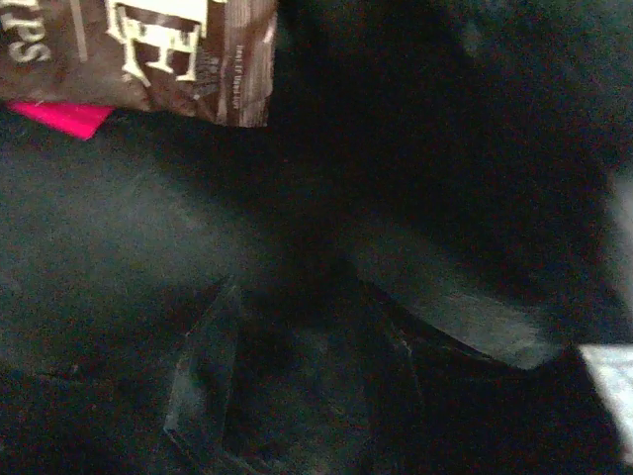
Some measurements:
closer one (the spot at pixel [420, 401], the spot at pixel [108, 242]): The spot at pixel [420, 401].
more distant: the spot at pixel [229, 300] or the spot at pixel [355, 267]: The spot at pixel [355, 267].
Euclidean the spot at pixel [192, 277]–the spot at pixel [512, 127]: 0.159 meters.
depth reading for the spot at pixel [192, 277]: 0.185 meters.
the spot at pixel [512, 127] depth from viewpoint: 0.197 meters.
